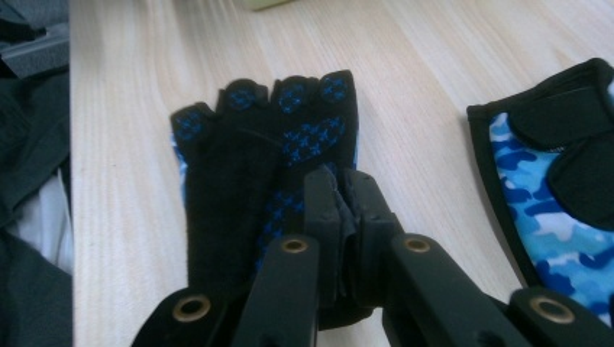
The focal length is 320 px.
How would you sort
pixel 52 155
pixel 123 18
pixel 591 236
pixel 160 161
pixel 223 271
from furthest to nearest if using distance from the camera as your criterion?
pixel 52 155 → pixel 123 18 → pixel 160 161 → pixel 591 236 → pixel 223 271

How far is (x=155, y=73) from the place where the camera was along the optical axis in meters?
0.181

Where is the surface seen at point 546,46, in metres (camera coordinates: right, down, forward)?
(0.133, -0.070, 0.173)

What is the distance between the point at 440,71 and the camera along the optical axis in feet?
0.556

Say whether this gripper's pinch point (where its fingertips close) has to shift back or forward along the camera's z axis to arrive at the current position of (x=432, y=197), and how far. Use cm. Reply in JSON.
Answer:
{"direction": "forward", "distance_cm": 2.8}

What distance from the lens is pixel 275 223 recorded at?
10.0 cm

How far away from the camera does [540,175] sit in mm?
129

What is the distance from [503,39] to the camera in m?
0.177

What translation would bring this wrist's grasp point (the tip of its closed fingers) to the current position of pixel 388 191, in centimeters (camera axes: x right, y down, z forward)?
(2.8, 0.2, 3.0)

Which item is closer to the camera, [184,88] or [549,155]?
[549,155]

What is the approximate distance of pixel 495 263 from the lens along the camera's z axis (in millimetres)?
127

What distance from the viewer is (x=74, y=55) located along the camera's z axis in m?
0.190

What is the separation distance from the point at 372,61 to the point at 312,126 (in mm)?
75

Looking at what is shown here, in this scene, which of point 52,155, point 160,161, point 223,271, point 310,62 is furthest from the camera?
point 52,155

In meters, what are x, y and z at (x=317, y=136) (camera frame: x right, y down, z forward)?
(0.004, -0.014, 0.122)

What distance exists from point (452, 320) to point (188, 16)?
218 millimetres

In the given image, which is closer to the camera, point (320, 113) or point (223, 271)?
point (223, 271)

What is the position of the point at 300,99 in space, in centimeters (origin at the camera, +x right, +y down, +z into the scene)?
(-0.3, -3.2, 13.6)

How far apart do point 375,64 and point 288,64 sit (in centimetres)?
4.9

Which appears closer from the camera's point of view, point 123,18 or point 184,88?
point 184,88

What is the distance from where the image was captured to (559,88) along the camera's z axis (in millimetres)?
143

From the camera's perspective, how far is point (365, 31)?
18.5 cm

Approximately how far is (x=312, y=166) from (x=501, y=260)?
0.286 ft

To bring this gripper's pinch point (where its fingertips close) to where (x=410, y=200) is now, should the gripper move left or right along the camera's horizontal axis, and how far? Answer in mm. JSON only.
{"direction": "right", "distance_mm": 38}

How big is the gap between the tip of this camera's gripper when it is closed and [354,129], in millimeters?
28

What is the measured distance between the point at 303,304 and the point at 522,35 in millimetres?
202

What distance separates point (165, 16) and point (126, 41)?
0.029 m
